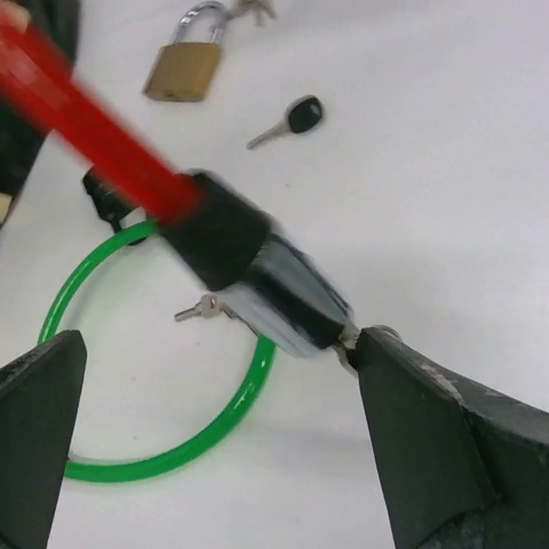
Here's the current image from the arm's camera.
Distance from the claw tips to the key seen at 305,113 is estimated at 0.259 m.
To be in line with the brass padlock, the fingertips should slide 0.036 m to the left.
The brass padlock lies ahead of the gripper tips, along the gripper axis, by 0.325 m.
